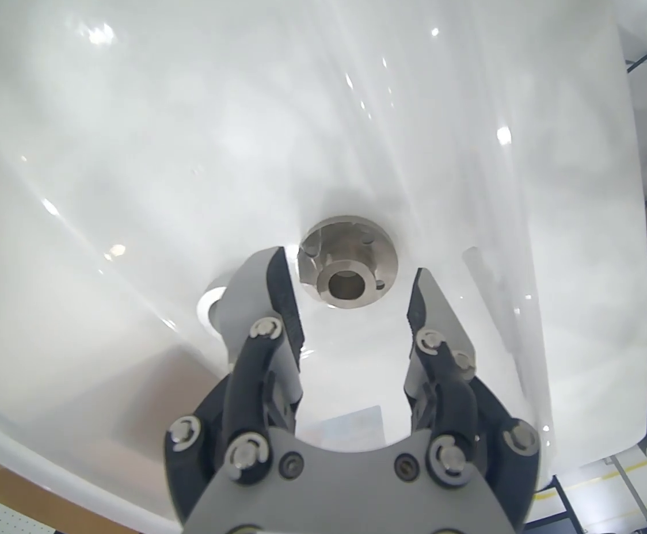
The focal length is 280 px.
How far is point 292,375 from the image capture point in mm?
95

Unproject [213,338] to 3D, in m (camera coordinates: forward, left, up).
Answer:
(0.192, 0.076, -0.049)

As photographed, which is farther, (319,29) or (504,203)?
(504,203)

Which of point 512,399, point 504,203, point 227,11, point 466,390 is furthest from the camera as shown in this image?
point 512,399

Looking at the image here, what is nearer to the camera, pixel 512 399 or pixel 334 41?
pixel 334 41

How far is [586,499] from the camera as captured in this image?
5.705 feet

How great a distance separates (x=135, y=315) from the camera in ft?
0.60

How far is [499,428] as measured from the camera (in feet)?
0.22

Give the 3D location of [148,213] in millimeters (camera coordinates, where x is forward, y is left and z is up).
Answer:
(149, 93, 29)

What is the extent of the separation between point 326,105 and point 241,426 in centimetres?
12.4

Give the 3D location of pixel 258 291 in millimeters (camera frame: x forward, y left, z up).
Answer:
(108, 25, -10)

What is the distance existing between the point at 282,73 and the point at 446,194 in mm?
94

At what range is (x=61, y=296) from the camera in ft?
0.58

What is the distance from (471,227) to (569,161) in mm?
55

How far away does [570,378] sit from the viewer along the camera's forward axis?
0.664ft

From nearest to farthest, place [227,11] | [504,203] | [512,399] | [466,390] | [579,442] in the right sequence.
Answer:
[466,390] → [227,11] → [504,203] → [512,399] → [579,442]

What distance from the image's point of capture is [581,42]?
10.1cm

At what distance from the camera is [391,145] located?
0.418 feet

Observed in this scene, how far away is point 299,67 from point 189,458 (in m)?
0.14

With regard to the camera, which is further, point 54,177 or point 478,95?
point 54,177

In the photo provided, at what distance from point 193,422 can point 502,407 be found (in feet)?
0.28

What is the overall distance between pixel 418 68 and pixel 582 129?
84mm

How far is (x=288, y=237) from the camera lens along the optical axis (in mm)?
152
